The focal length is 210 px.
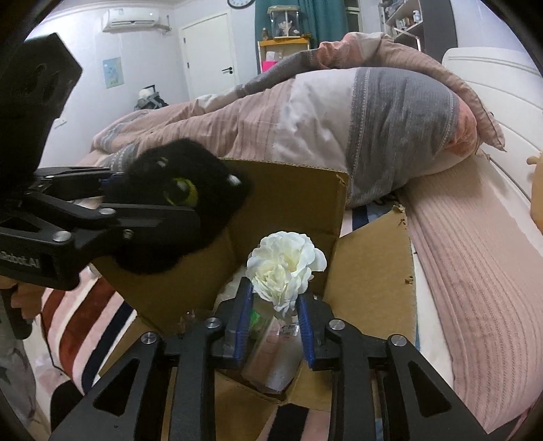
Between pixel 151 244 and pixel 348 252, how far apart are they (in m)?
0.139

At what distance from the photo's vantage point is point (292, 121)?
1.047ft

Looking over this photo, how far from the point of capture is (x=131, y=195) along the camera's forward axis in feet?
0.332

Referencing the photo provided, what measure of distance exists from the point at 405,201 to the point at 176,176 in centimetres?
43.8

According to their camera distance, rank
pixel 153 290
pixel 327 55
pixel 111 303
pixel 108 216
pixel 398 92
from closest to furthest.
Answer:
pixel 108 216
pixel 153 290
pixel 398 92
pixel 111 303
pixel 327 55

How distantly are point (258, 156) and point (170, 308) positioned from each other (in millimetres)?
280

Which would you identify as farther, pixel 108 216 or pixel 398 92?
pixel 398 92

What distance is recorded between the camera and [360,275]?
0.418ft

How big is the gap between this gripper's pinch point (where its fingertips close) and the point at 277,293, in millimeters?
26

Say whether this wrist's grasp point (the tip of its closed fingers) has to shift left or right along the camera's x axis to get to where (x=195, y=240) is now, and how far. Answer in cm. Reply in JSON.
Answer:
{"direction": "left", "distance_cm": 4.2}

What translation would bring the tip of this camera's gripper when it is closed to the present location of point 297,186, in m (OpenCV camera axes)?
(0.022, -0.075, 0.048)

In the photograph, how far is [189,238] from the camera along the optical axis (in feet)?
0.346

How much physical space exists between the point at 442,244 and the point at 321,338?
30.2cm

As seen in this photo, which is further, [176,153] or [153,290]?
[153,290]

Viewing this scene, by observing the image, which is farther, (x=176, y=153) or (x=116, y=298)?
(x=116, y=298)

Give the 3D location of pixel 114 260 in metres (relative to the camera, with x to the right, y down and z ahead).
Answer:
(-0.117, 0.021, 0.123)

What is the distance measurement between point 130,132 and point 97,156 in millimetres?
199

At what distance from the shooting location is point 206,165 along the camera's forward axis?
118mm

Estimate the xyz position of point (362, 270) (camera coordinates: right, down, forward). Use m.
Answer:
(0.062, 0.026, 0.130)

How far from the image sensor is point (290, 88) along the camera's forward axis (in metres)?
0.327

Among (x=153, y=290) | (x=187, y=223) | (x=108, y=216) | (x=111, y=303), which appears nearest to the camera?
(x=108, y=216)

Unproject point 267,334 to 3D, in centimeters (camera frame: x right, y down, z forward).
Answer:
(-0.4, 11.2, 20.8)

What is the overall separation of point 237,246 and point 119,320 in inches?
9.11

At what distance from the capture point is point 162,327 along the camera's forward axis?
0.172 metres

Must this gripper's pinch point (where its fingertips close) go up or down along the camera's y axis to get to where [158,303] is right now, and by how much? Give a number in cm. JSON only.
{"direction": "down", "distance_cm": 3.2}

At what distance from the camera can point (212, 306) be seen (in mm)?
257

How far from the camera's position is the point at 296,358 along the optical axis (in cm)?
17.7
